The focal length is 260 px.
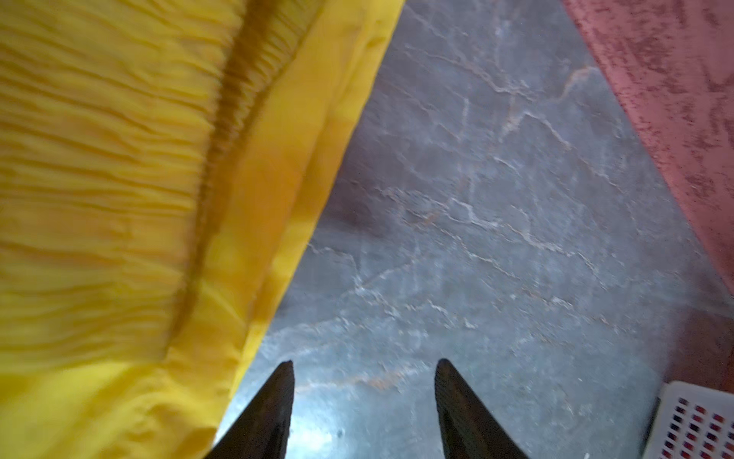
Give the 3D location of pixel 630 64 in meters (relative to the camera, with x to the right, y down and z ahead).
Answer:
(0.224, -0.129, 0.217)

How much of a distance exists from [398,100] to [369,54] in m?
0.024

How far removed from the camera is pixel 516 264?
183mm

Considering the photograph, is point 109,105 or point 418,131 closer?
point 109,105

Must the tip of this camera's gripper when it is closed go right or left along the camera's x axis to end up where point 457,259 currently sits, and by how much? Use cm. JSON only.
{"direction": "right", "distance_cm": 5.7}

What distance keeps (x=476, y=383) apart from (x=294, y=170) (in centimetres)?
17.9

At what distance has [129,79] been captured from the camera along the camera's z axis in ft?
0.210

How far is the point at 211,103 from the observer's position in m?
0.075

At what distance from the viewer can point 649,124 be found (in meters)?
0.249

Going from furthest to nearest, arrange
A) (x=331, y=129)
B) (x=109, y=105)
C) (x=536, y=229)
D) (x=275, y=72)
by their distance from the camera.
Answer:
(x=536, y=229), (x=331, y=129), (x=275, y=72), (x=109, y=105)

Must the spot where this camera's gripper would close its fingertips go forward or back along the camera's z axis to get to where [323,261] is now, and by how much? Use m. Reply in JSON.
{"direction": "forward", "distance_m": 0.027}

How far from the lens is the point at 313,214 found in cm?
11.4

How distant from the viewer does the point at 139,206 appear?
0.069 metres

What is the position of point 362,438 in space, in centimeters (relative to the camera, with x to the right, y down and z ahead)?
(-0.1, 10.8, 14.2)

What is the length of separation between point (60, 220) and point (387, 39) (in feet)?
0.422

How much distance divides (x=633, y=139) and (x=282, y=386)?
0.335 metres

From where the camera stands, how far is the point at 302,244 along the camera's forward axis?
0.114 metres

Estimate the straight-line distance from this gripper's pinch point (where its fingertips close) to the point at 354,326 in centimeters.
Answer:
3.9

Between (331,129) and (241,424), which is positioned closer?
(241,424)

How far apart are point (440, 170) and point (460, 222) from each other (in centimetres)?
3.3

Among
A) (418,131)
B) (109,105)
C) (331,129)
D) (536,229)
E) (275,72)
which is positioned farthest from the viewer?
(536,229)

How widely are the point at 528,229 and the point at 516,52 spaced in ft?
0.356

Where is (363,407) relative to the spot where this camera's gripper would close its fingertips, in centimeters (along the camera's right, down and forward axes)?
(0.0, 4.0, 4.6)

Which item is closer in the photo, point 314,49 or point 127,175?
point 127,175

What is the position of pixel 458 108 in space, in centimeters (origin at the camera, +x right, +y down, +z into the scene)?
(5.3, -6.3, 14.6)

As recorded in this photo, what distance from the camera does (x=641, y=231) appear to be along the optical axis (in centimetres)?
26.4

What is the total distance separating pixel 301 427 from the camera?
0.413ft
